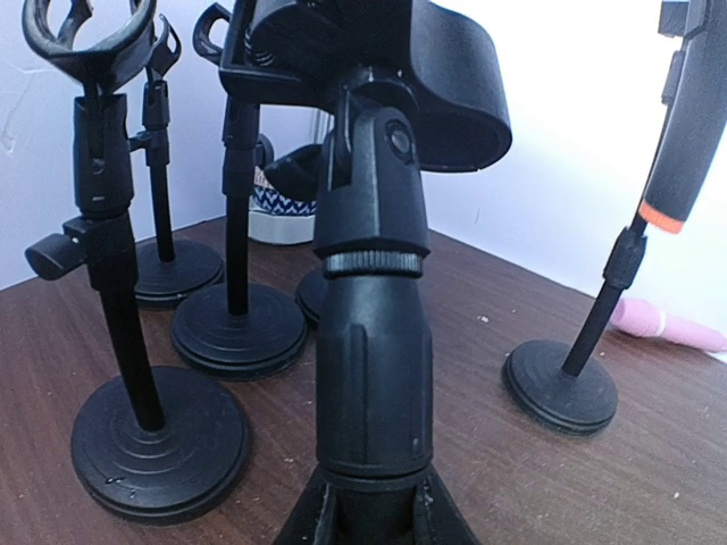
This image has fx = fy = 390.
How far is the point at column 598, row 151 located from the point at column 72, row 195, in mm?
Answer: About 663 mm.
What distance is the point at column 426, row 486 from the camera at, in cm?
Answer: Around 7.4 cm.
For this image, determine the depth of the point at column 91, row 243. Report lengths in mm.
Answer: Maybe 114 mm.
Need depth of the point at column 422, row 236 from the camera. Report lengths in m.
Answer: It's about 0.074 m away.
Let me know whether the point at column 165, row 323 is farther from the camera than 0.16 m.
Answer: Yes.
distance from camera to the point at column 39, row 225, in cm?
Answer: Its depth is about 32.8 cm.
